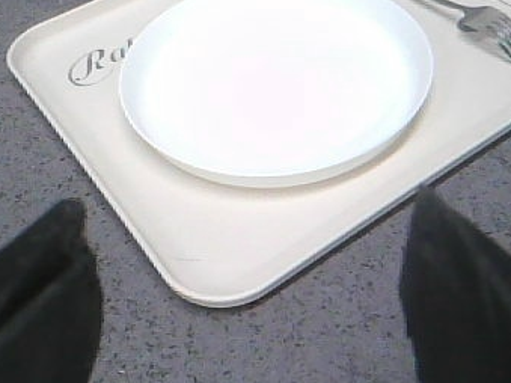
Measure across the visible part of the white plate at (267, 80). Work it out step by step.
Actual size ≈ 18.0 cm
Edges: (119, 81), (430, 81)
Apparent size = 430 - 119 = 311 px
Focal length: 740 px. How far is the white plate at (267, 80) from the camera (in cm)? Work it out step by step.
Distance from the camera = focal length × actual size / apparent size = 740 × 18.0 / 311 = 42.8 cm
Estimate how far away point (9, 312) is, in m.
0.08
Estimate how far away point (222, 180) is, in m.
0.38
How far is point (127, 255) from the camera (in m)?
0.36
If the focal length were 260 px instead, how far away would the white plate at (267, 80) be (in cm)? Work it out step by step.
Distance from the camera = focal length × actual size / apparent size = 260 × 18.0 / 311 = 15.0 cm
